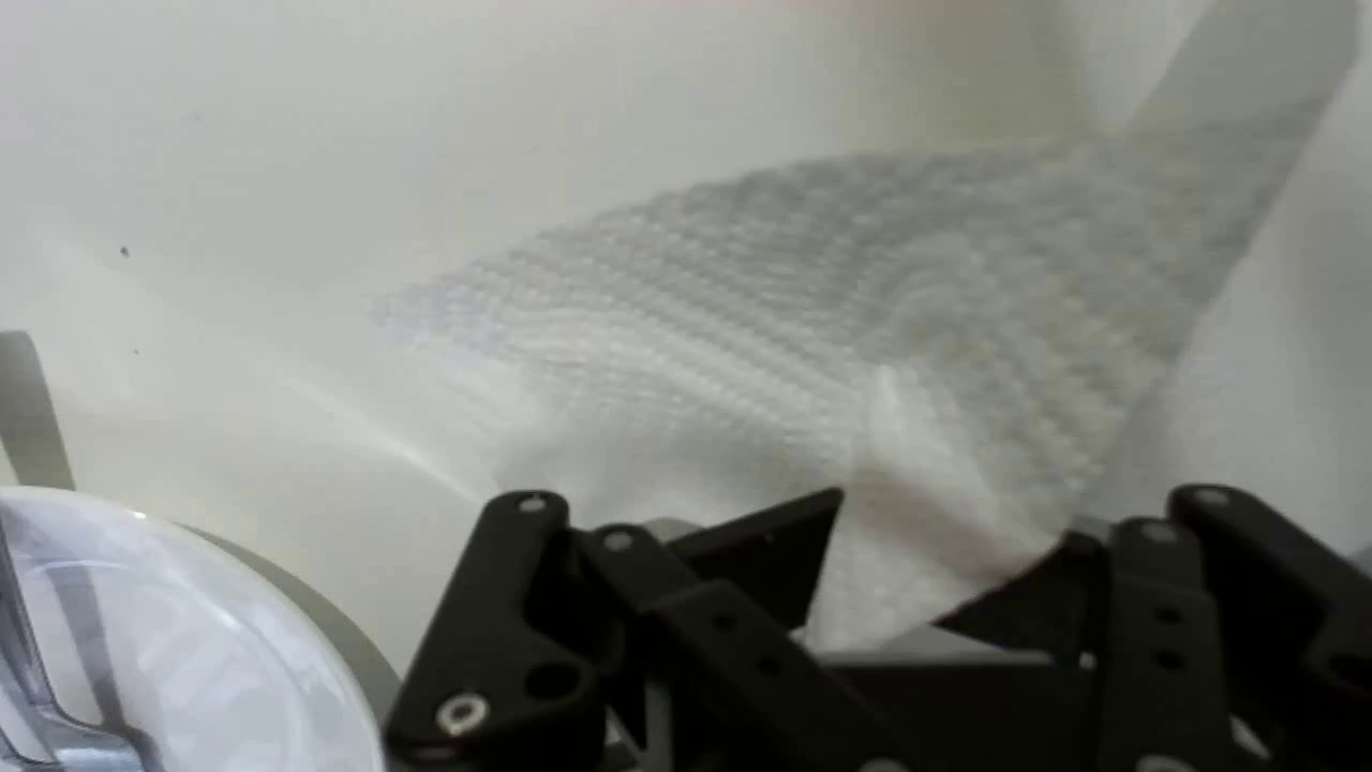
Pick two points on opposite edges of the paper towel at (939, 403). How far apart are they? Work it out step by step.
Physical size ≈ 9.2 cm
Endpoints: (855, 157), (1000, 581)
Size in pixels = √((1000 − 855)² + (581 − 157)²) = 448 px
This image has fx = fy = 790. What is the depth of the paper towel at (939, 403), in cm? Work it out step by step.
Depth = focal length × physical size / size in pixels = 790 × 9.2 / 448 = 16.2 cm
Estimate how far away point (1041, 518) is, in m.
0.14
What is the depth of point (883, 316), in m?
0.17
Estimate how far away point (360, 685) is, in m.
0.24
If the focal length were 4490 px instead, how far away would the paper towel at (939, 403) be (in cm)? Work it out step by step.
Depth = focal length × physical size / size in pixels = 4490 × 9.2 / 448 = 92.2 cm
